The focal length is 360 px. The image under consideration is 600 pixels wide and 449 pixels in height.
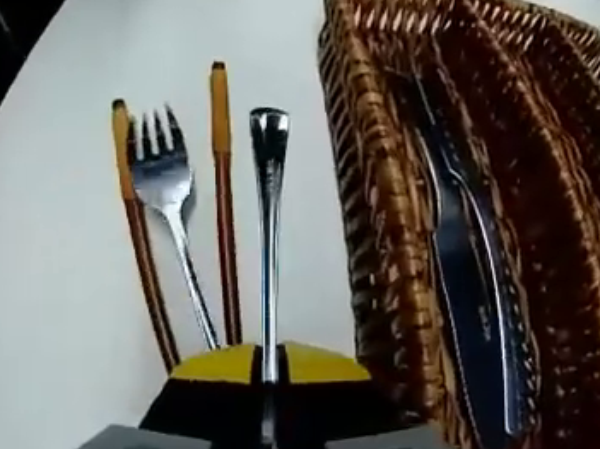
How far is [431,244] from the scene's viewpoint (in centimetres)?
14.9

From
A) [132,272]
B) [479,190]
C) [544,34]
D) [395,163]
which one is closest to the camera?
[395,163]

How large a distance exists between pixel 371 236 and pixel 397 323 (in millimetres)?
38

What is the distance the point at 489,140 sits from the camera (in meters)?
0.169

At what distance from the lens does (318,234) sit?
0.153 metres

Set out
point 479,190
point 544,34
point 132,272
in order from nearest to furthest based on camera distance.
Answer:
1. point 132,272
2. point 479,190
3. point 544,34

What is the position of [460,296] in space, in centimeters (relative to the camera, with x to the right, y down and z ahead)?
(6.7, 3.1, 13.9)

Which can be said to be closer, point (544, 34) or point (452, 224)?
point (452, 224)

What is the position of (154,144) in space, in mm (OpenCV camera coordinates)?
(-66, -36, 153)

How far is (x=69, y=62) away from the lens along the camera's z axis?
0.592ft

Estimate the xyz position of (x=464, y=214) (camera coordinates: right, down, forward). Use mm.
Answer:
(77, -3, 156)

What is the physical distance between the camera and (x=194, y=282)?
0.441ft

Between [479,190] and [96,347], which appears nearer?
[96,347]

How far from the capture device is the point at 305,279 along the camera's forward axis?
0.144 metres

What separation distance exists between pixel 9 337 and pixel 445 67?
0.273 m

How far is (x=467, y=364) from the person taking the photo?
5.02 inches

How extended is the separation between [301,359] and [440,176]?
4.31 inches

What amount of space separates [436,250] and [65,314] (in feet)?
0.512

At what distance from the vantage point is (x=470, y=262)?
0.146 m

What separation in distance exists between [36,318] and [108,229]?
52mm

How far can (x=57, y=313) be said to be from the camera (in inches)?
4.71

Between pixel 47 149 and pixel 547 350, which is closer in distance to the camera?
pixel 547 350
